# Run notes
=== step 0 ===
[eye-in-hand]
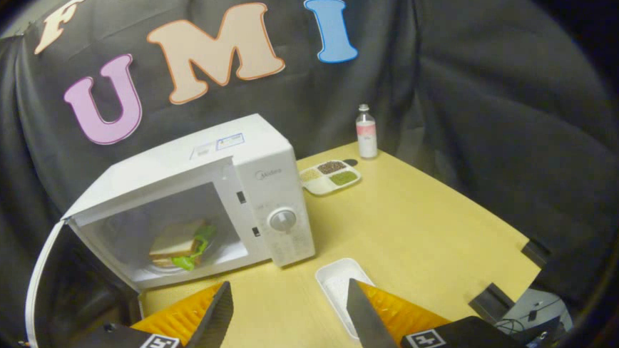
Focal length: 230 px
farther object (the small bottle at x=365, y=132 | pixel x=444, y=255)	small bottle at x=365, y=132
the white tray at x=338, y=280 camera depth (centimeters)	33.9
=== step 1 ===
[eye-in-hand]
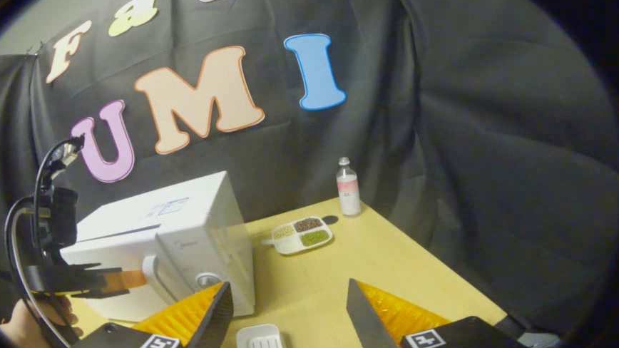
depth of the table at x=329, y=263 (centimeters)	47.1
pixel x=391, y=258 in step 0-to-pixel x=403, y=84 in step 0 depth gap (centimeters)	43.9
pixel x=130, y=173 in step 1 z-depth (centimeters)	60.1
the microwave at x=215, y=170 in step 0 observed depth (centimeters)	29.4
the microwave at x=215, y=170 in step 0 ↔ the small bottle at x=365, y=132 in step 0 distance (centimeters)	49.9
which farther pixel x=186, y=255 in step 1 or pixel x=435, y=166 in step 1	pixel x=435, y=166 in step 1
